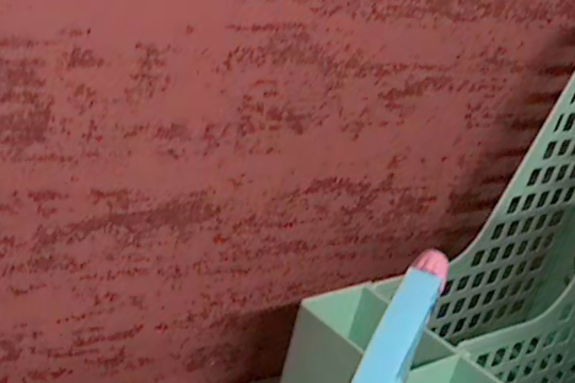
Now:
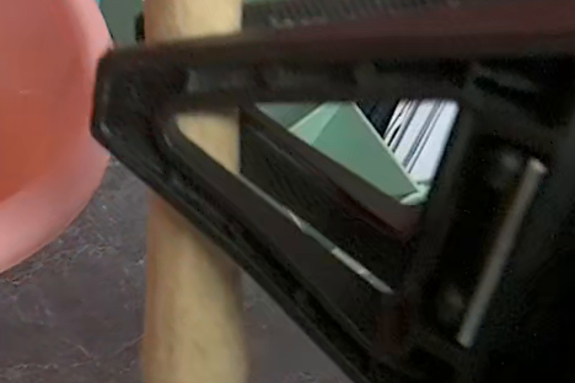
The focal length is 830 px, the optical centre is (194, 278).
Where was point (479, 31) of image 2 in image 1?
moved
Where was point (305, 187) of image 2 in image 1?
moved
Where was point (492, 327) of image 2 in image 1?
moved
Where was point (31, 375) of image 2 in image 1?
out of view
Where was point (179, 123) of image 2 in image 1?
moved
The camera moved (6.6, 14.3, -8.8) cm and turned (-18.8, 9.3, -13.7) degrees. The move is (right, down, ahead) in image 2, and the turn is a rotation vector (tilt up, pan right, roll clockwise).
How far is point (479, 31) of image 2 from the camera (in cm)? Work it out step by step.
Match in image 1: it moved, so can't triangulate
Depth ≈ 11.0 cm
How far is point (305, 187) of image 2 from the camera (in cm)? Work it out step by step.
Match in image 1: it moved, so can't triangulate
Depth ≈ 15.6 cm
